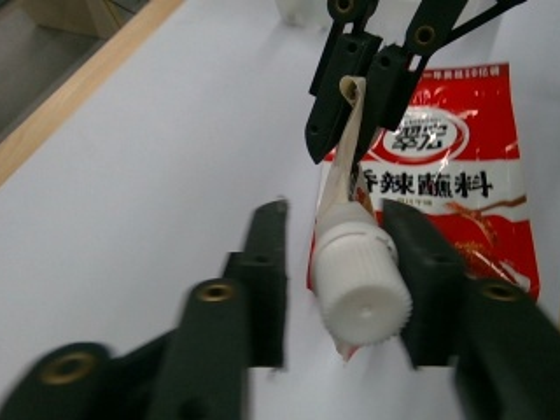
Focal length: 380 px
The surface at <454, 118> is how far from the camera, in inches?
It's roughly 12.7 in from the lens.
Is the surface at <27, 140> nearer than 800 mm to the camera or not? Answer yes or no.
yes
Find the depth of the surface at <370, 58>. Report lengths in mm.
Around 111 mm.
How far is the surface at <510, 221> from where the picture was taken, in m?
It's about 0.257 m away.
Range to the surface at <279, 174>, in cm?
33.8 cm from the camera.
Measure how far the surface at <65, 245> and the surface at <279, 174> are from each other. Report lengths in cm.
approx 19.9 cm
